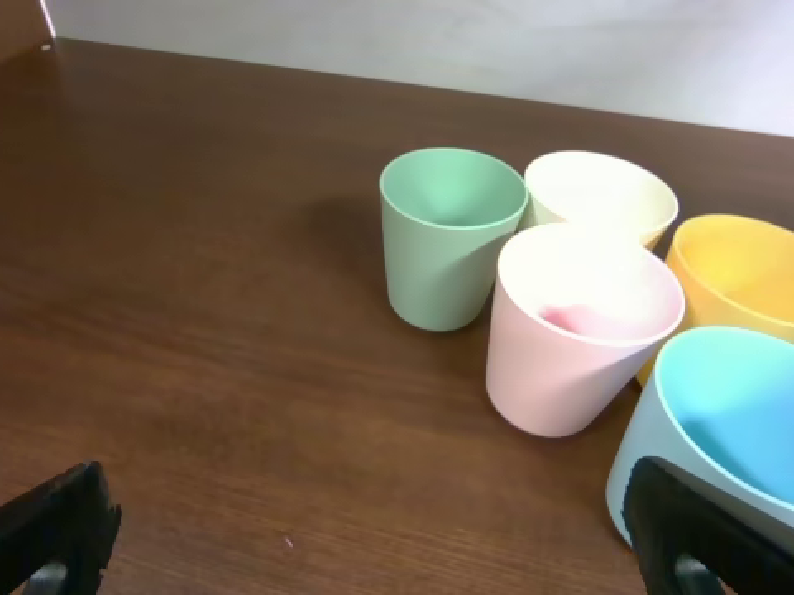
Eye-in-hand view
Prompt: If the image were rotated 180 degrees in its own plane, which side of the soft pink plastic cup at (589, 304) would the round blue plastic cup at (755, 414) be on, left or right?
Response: left

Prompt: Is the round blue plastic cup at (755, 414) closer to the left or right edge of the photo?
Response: right

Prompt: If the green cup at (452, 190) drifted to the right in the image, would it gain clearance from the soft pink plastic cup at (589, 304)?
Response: no

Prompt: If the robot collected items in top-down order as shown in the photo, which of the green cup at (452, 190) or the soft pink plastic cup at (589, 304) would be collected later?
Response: the soft pink plastic cup

